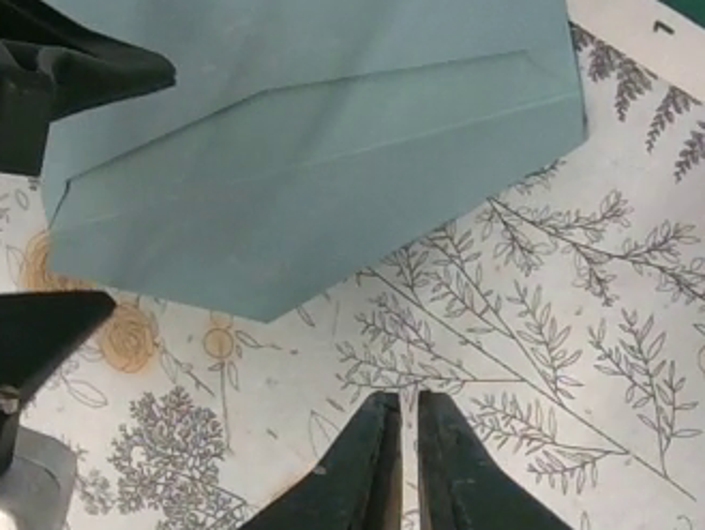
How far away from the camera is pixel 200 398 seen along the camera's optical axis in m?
0.352

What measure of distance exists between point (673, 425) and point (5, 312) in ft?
0.729

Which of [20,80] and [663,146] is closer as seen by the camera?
[20,80]

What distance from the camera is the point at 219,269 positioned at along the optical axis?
0.347 m

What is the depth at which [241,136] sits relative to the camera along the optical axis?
0.343 meters

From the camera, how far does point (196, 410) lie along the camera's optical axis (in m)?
0.353

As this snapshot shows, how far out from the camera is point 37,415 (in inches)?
15.22

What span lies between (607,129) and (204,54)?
151mm

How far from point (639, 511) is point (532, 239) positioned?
0.092 meters

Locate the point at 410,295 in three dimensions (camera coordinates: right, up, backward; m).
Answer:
(0.020, -0.010, -0.314)

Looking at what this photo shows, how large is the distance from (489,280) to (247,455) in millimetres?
114

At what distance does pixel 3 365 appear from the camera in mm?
296

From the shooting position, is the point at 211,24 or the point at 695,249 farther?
the point at 211,24

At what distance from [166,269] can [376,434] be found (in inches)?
9.83

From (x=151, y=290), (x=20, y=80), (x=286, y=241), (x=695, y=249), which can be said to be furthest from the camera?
(x=151, y=290)

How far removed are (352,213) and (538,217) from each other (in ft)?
0.217

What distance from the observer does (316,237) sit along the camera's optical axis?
0.330 m

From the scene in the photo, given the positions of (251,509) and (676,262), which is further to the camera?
(251,509)

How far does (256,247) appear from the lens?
0.340m

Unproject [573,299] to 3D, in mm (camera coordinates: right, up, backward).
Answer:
(70, -11, -290)

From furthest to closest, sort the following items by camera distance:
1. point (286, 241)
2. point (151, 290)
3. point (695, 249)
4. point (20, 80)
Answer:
point (151, 290) > point (286, 241) > point (695, 249) > point (20, 80)

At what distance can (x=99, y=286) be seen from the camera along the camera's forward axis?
372 millimetres

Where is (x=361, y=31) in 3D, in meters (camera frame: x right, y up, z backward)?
(0.003, 0.079, -0.320)
